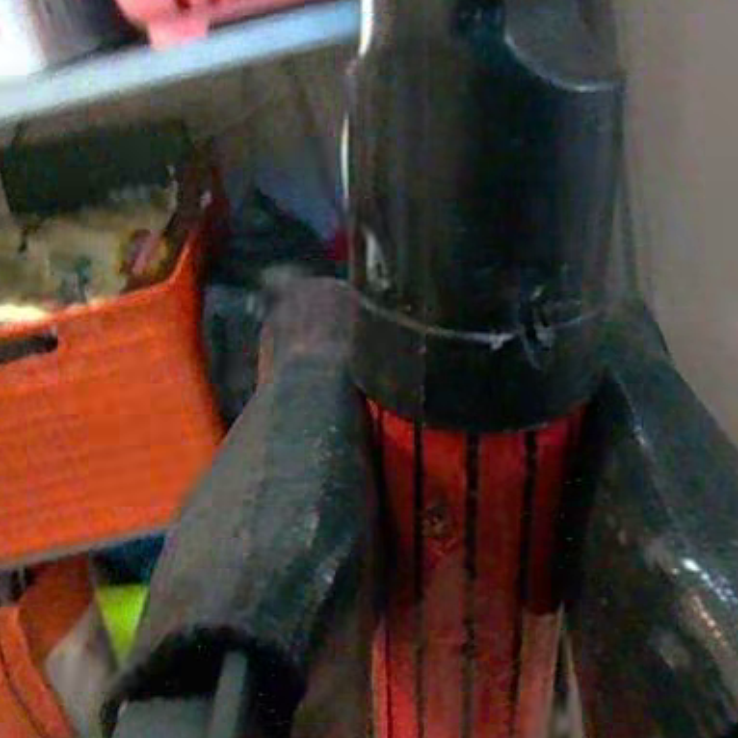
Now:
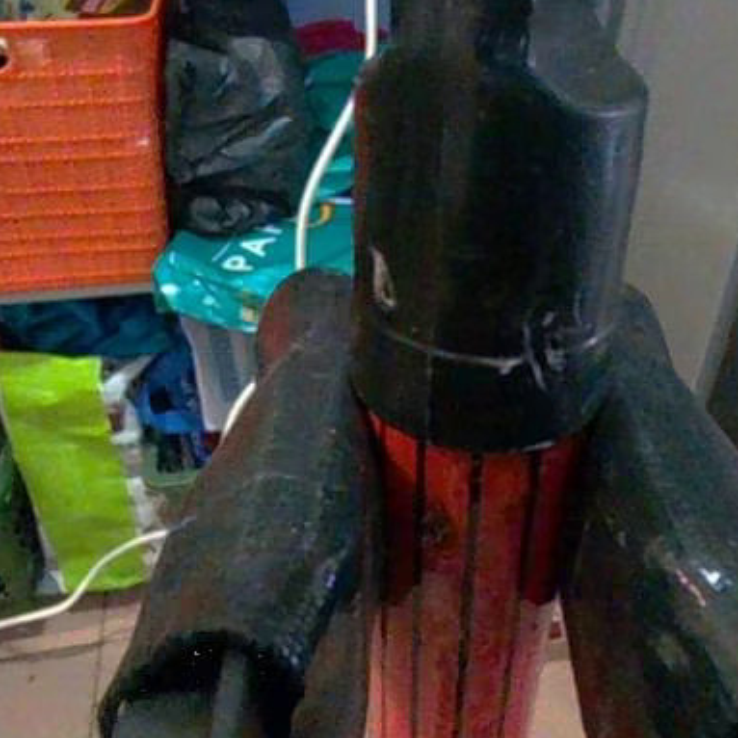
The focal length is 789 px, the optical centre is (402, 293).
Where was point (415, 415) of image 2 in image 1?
on the gripper
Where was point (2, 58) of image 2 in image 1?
[56, 341]
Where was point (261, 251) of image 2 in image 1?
hidden
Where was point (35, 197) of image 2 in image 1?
[102, 454]
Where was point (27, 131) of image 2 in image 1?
[85, 400]
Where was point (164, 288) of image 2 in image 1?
hidden
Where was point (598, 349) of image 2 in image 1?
on the gripper
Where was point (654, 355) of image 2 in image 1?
on the gripper
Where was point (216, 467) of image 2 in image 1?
on the gripper
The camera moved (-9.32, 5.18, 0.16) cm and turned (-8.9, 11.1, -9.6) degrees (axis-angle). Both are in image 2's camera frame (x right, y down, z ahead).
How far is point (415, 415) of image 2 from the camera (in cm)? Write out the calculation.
Same point in image 1: it moves with the camera, so can't triangulate
Depth ≈ 6.5 cm
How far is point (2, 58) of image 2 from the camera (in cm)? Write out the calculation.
Same point in image 1: (56, 341)
Lens distortion: small
Corrected for the turn = (56, 341) rotated by (8.9, -11.1, 9.6) degrees = (-143, 137)
Disparity in x = -143 − 2 = -145 px
Pixels from centre = -143 − 402 = -545 px
Depth = (focal length × move right − pixels from centre × move ahead) / disparity = (789 × (-9.32) − (-545) × 0.16) / (-145) = (-7353.48 − (-87.2)) / (-145) = -7266.28 / (-145) = 50.1 cm
